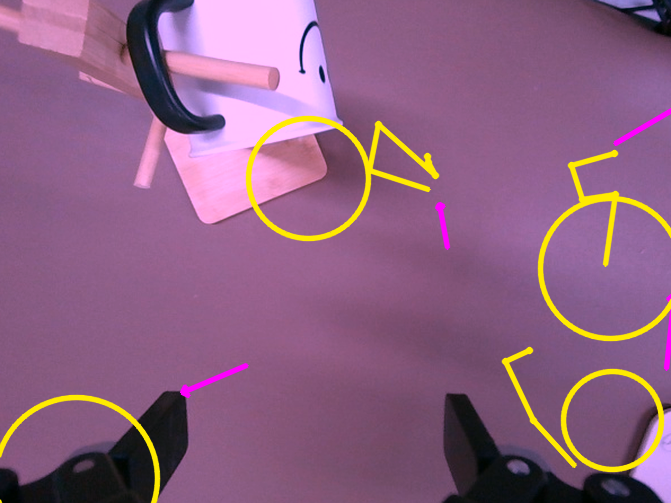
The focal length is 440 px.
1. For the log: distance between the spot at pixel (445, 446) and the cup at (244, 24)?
20.2 cm.
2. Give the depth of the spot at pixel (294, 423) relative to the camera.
55.2 cm.
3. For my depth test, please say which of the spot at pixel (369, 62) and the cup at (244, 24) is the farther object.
The spot at pixel (369, 62).
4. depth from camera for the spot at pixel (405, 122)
50.6 cm.
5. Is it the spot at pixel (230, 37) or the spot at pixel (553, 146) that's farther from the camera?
The spot at pixel (553, 146).
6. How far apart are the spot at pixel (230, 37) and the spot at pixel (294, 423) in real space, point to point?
46.9 cm.
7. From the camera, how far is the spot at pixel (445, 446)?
15.0 cm.
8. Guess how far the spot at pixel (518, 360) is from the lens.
54.2 cm.
